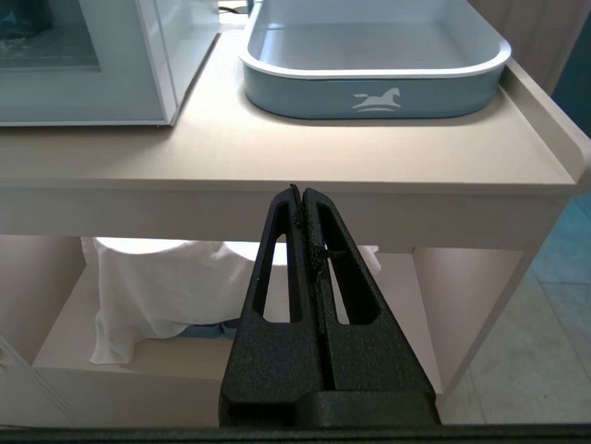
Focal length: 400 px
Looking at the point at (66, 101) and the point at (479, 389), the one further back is the point at (479, 389).
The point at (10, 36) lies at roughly 16.0 in from the camera.
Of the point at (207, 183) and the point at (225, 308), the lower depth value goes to the point at (207, 183).
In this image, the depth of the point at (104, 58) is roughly 16.5 in.
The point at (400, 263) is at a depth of 39.1 in.
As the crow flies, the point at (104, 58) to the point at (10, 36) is 4.0 in.
